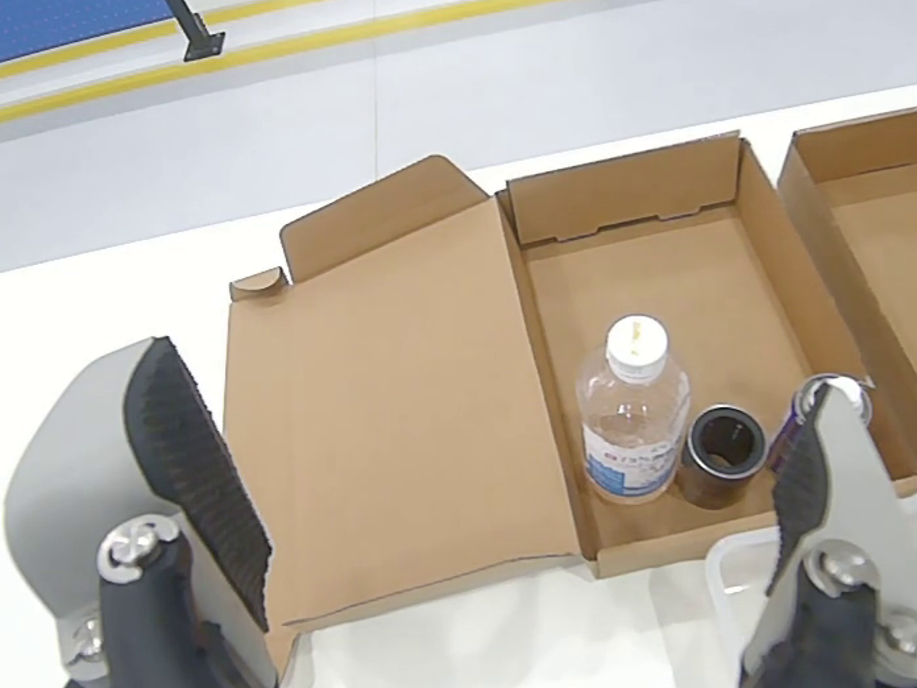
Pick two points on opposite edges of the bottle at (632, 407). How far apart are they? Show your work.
Actual span: about 6.3 cm
Endpoints: (580, 412), (690, 402)
Span in the image = sqrt((690 - 580)^2 + (412 - 402)^2) = 110 px
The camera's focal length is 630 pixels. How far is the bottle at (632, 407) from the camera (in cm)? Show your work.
Distance from the camera = focal length * actual span / span in the image = 630 * 6.3 / 110 = 36.1 cm
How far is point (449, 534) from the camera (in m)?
0.416
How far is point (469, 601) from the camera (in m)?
0.443
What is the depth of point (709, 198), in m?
0.562
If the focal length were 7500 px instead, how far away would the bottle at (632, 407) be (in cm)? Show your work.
Distance from the camera = focal length * actual span / span in the image = 7500 * 6.3 / 110 = 429.5 cm
